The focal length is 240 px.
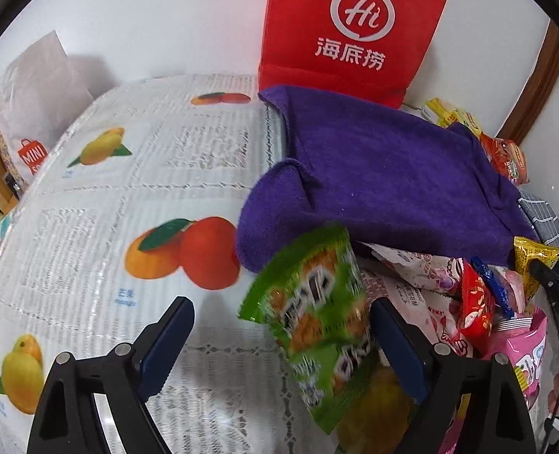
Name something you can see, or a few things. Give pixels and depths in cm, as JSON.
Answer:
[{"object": "green snack packet", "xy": [317, 338], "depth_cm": 8.7}, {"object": "fruit-print tablecloth", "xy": [91, 237], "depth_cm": 14.2}]

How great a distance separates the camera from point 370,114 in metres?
0.267

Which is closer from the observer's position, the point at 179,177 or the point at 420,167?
the point at 179,177

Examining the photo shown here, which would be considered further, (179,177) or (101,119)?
(101,119)

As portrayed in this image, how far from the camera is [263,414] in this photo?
0.316 feet

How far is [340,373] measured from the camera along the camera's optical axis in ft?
0.274

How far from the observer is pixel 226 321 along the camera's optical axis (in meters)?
0.125

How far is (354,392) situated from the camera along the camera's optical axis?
0.084 metres

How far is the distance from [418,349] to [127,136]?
0.990 feet

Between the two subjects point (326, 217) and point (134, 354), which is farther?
point (326, 217)

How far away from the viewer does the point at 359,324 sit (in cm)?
8.9

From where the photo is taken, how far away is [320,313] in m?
0.090

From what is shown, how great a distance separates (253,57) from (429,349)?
1.460 feet

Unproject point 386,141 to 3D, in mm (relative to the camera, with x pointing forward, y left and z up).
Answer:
(264, -133, 107)

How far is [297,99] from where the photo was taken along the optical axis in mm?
253

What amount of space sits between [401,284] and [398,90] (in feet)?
1.008

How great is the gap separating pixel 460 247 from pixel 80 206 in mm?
321

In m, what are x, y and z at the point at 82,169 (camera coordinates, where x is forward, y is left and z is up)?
(0.181, 0.205, 0.062)
